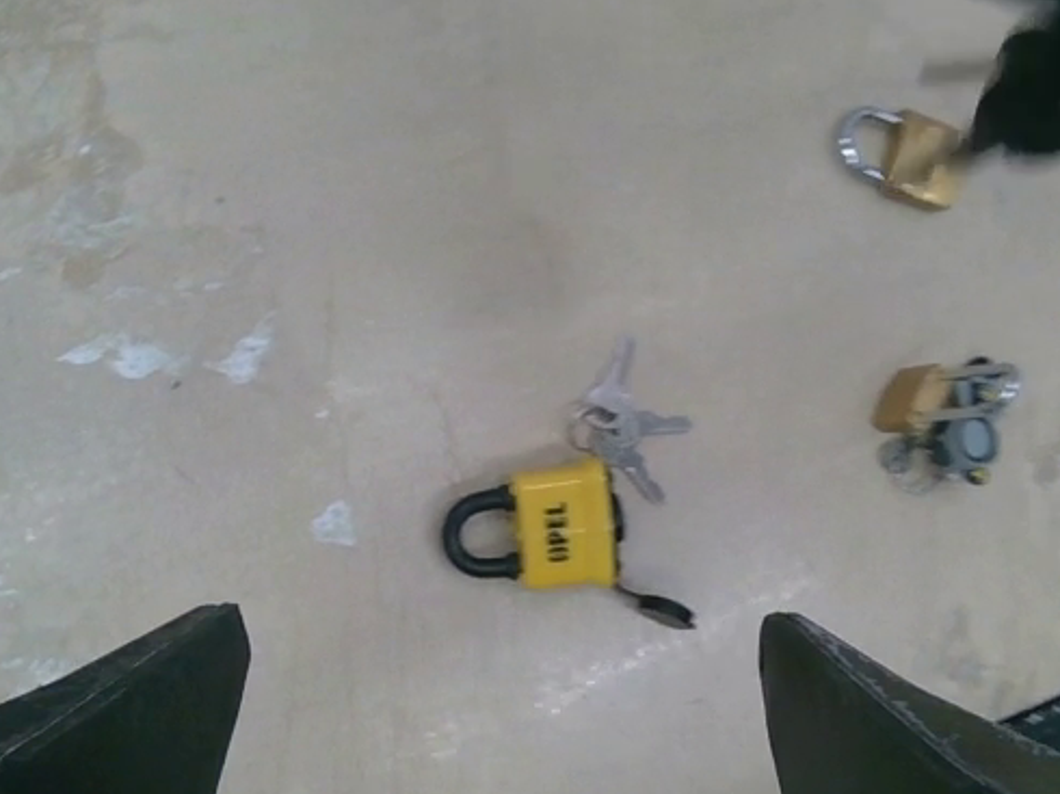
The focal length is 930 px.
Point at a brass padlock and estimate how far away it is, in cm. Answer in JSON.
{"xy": [920, 180], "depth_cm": 40.5}
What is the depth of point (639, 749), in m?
0.383
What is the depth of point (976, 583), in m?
0.427
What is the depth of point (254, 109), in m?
0.340
